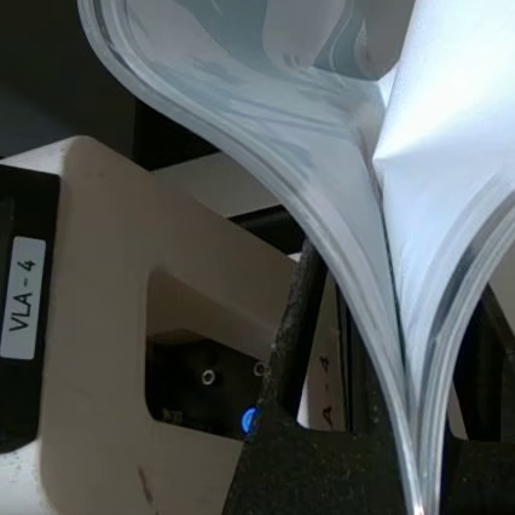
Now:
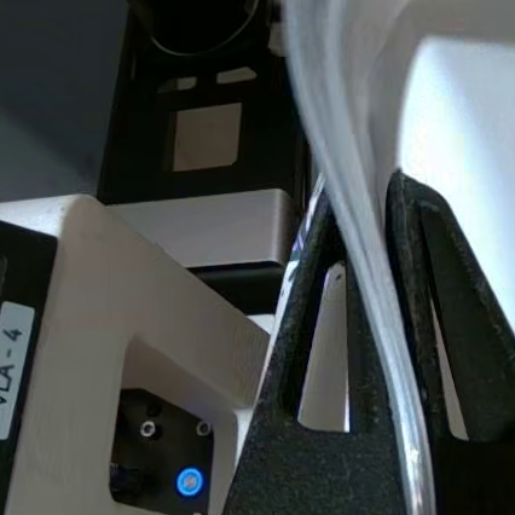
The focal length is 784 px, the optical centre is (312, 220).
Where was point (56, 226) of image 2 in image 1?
[57, 166]
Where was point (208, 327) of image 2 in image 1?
[242, 262]
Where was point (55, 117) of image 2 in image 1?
[99, 112]
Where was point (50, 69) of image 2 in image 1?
[86, 65]
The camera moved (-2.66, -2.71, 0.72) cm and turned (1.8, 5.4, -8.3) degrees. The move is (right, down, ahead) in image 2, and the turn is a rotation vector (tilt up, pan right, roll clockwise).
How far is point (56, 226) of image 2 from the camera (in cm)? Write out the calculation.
In image 1: (57, 166)
Lens distortion: small
Without the rotation = (57, 166) rotated by (-1.8, -5.4, 8.3) degrees = (-17, 146)
Parallax in y = 146 - 226 = -80 px
Pixels from centre = 146 - 220 = -74 px
Depth = (focal length * move down - pixels from centre * move ahead) / parallax = (784 * (-2.71) - (-74) * 0.72) / (-80) = (-2124.64 - (-53.28)) / (-80) = -2071.36 / (-80) = 25.9 cm
